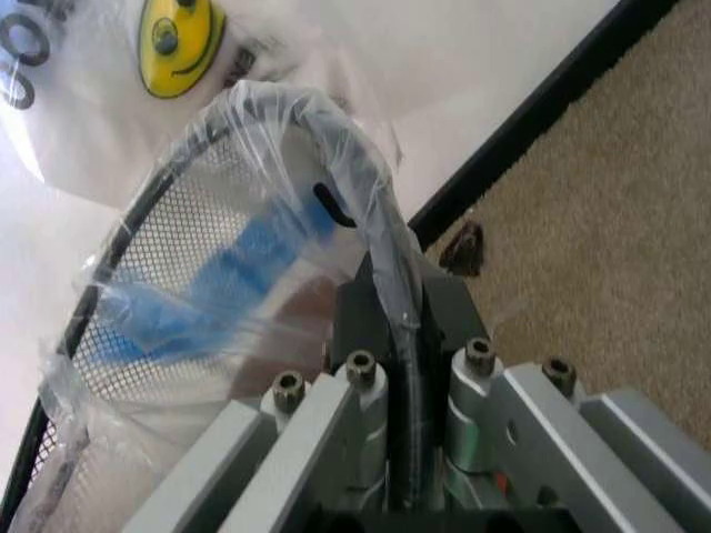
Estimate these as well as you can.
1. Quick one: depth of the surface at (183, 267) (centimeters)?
20.5 cm.
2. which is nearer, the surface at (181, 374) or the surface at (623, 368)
The surface at (181, 374).
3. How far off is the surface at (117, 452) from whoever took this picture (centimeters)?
19.0 cm.
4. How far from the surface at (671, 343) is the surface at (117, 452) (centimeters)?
42.6 cm.
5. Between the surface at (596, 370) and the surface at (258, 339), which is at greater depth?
The surface at (596, 370).
